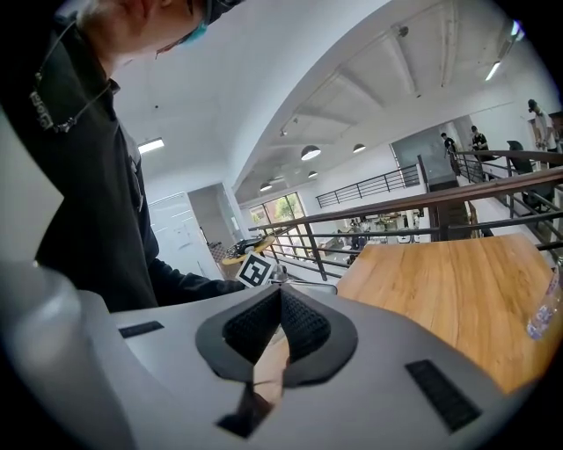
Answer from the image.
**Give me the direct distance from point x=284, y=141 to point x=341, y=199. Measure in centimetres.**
442.4 centimetres

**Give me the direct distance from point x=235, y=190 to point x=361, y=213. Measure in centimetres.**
322.9 centimetres

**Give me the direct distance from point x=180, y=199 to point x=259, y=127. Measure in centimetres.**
237.2 centimetres

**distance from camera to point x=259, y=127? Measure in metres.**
1.440 metres

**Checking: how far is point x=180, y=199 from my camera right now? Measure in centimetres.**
255.2 centimetres

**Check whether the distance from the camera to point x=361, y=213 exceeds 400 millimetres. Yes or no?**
Yes

